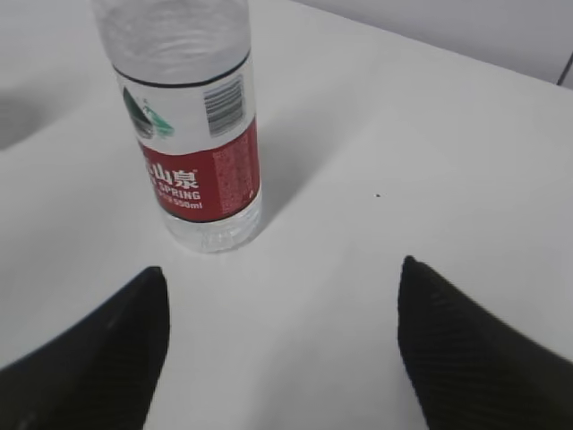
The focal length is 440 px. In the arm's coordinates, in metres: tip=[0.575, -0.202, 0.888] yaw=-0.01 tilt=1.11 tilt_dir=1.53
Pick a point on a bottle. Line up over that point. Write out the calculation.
Bottle: pixel (180, 53)
Where the gripper would land: (267, 403)
Error right in the image ≈ -0.039 m
Error up in the image ≈ 0.092 m
Image right, in the arm's axes = (cos(yaw), sin(yaw)) = (cos(-0.01), sin(-0.01)) = (1.000, -0.010)
Image up, in the arm's axes = (-sin(yaw), cos(yaw)) = (0.010, 1.000)
Move = error right * image right + error up * image up = -0.039 * (1.000, -0.010) + 0.092 * (0.010, 1.000) = (-0.038, 0.092) m
Target = tip + move = (0.575, -0.202) + (-0.038, 0.092) = (0.537, -0.110) m
Length of the move = sqrt((-0.038)^2 + 0.092^2) = 0.100 m
Lined up to begin with (within 0.02 m)? 0.100 >= 0.02, so no
